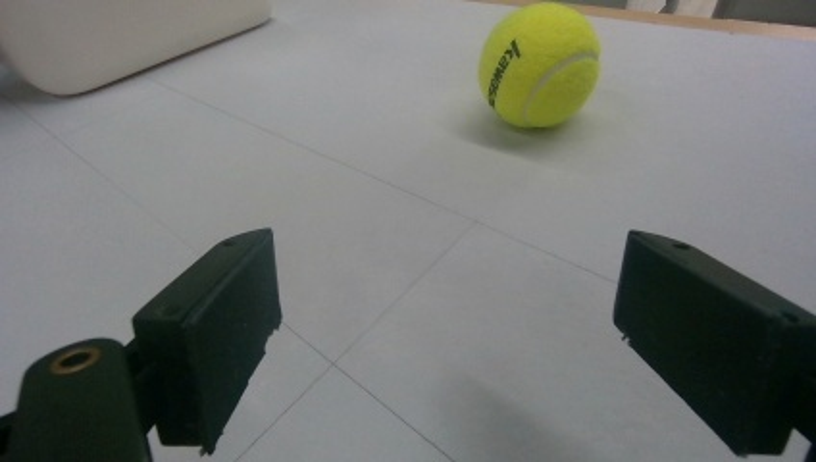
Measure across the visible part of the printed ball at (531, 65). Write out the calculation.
Actual size ≈ 6.4 cm
Endpoints: (478, 65), (599, 65)
Size in pixels = 599 − 478 = 121 px
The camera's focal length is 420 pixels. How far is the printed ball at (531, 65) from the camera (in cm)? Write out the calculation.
Depth = focal length × actual size ÷ size in pixels = 420 × 6.4 ÷ 121 = 22.2 cm
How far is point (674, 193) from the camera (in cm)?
20.2
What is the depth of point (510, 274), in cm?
17.5
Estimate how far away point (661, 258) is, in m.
0.085
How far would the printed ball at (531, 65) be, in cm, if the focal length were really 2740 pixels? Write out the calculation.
Depth = focal length × actual size ÷ size in pixels = 2740 × 6.4 ÷ 121 = 144.9 cm
